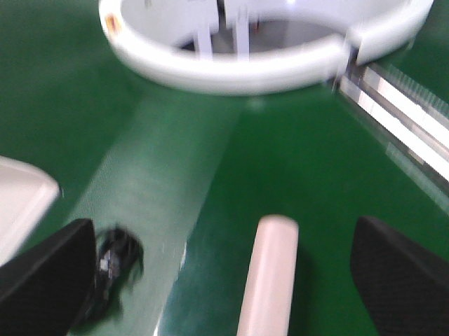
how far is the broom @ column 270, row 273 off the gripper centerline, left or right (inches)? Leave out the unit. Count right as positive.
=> +1.6
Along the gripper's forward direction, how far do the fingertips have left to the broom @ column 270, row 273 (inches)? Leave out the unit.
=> 5.5
